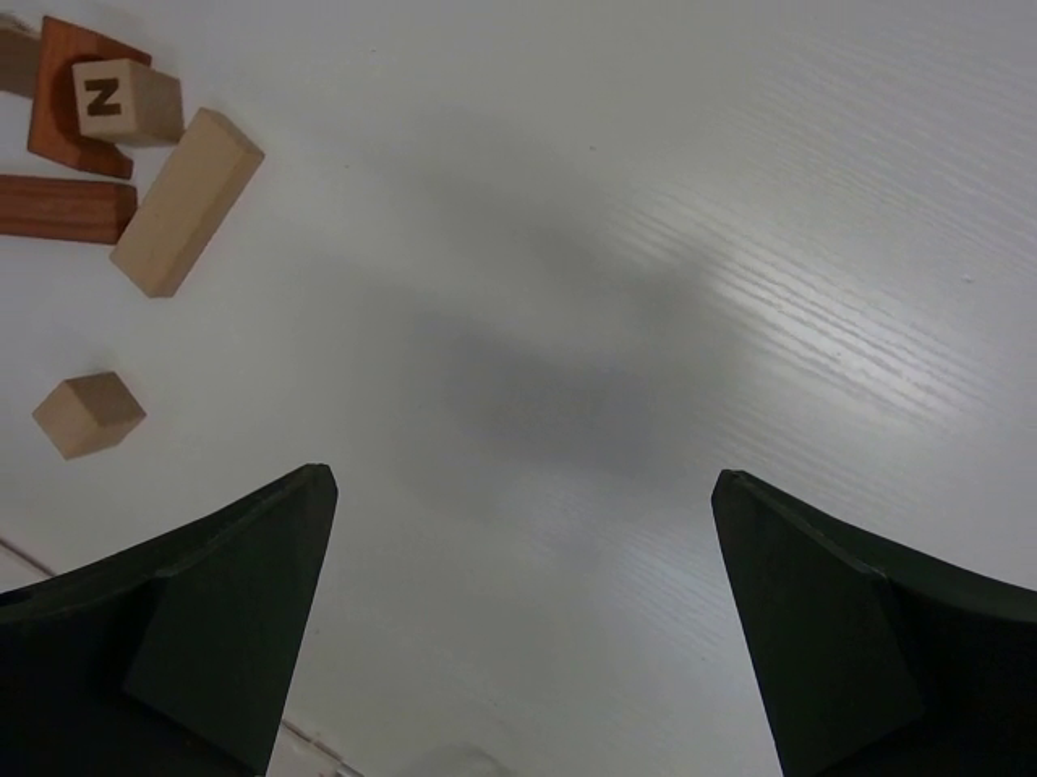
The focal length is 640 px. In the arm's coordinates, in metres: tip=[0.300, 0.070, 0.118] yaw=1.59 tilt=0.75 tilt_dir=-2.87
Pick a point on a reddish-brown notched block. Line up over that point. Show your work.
Reddish-brown notched block: pixel (55, 209)
Where the gripper would land: (591, 406)
Error right in the picture ≈ -0.260 m
Error up in the picture ≈ 0.091 m
Picture right, in the arm's axes = (cos(yaw), sin(yaw)) = (cos(1.59), sin(1.59)) = (-0.019, 1.000)
Picture up, in the arm's axes = (-sin(yaw), cos(yaw)) = (-1.000, -0.019)
Move = error right · picture right + error up · picture up = -0.260 · (-0.019, 1.000) + 0.091 · (-1.000, -0.019) = (-0.086, -0.262) m
New position = tip + move = (0.300, 0.070) + (-0.086, -0.262) = (0.214, -0.192) m
Length of the move = √((-0.086)² + (-0.262)²) = 0.276 m
Lined up to begin with (within 0.02 m)? 0.276 ≥ 0.02, so no
